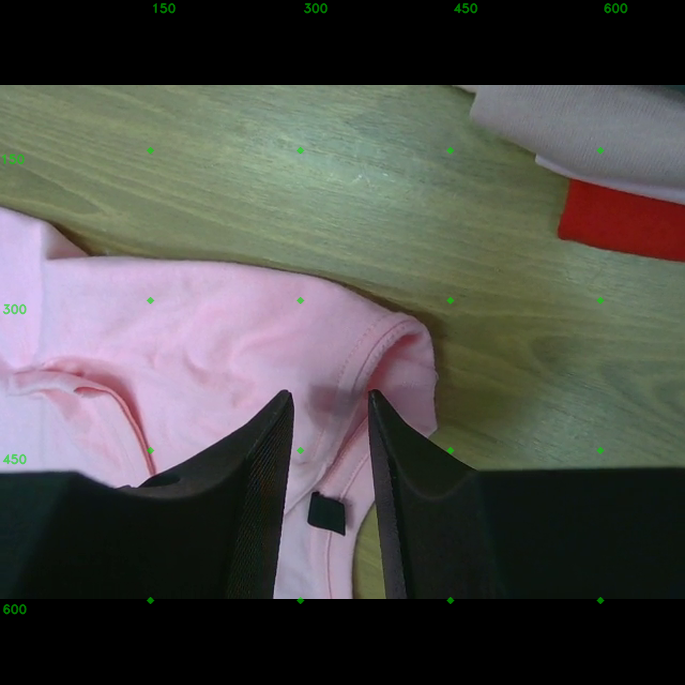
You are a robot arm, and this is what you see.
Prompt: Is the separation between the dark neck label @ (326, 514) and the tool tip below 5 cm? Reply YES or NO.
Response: NO

